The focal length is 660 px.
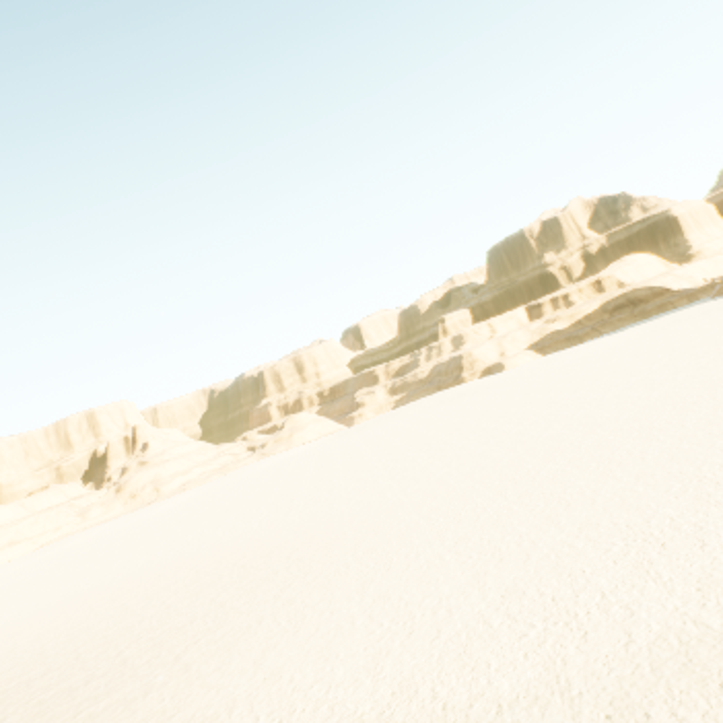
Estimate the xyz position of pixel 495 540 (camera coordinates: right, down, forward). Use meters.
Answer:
(3.38, 4.80, 18.09)

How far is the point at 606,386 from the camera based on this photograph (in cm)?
4253

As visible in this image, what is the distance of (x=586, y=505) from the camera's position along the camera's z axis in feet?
60.8

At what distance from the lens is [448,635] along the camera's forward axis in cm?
1291

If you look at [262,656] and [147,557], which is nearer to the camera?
[262,656]

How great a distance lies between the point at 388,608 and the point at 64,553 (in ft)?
210

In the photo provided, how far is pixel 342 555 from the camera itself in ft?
73.3

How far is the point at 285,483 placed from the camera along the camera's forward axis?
55.8 m

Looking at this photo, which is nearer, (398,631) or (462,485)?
(398,631)

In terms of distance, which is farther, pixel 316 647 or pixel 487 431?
pixel 487 431

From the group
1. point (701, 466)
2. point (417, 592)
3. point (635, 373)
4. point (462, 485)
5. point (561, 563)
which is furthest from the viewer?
point (635, 373)

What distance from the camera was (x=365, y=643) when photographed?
1381cm

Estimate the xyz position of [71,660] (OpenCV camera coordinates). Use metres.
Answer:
(-9.76, 10.08, 20.66)

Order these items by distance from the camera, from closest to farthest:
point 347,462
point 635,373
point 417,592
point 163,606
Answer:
point 417,592 < point 163,606 < point 635,373 < point 347,462

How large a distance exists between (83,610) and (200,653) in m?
15.6

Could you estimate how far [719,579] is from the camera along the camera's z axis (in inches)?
461

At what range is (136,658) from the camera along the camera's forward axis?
60.1 ft

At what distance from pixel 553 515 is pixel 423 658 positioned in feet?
24.9

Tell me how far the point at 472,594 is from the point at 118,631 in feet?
47.0

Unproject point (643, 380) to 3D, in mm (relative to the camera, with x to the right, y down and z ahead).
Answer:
(15165, 1178, 39316)

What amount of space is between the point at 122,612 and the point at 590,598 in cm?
1979

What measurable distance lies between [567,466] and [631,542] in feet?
31.1

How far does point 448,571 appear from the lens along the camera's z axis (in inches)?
662
